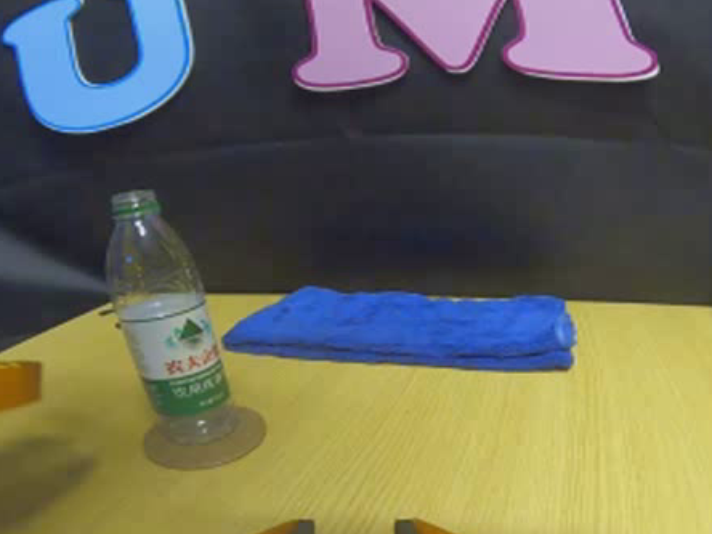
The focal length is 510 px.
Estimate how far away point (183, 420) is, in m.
0.358
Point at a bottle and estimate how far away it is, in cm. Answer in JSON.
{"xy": [153, 276], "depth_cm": 31.2}
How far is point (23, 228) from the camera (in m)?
0.669
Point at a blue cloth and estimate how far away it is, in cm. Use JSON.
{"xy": [324, 324], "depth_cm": 55.4}
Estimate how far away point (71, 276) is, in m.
0.710
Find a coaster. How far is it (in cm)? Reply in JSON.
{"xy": [167, 453], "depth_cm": 36.9}
